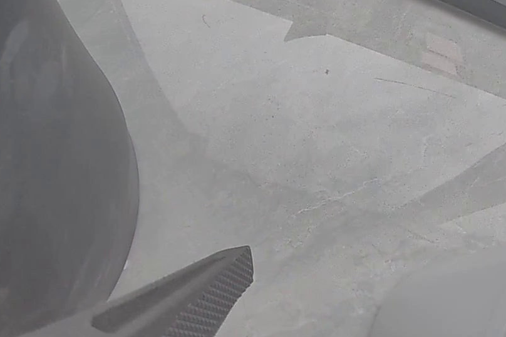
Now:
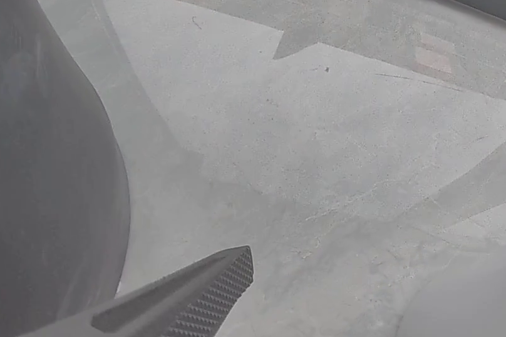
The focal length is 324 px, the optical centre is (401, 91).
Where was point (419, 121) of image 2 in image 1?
[412, 125]
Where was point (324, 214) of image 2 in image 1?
[315, 208]
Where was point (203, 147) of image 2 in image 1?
[208, 140]
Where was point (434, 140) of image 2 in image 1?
[425, 144]
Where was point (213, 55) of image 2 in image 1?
[220, 53]
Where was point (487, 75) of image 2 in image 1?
[482, 82]
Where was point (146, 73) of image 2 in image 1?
[157, 68]
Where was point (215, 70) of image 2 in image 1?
[222, 68]
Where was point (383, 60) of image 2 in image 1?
[381, 64]
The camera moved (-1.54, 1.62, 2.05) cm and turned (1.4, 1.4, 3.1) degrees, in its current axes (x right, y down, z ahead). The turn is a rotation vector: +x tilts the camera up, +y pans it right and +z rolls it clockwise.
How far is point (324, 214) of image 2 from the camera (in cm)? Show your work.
Same point in image 1: (315, 208)
Lens distortion: too large to triangulate
Depth by eye ≈ 28.5 cm
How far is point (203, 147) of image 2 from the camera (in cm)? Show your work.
Same point in image 1: (208, 140)
Lens distortion: too large to triangulate
Depth by eye ≈ 27.8 cm
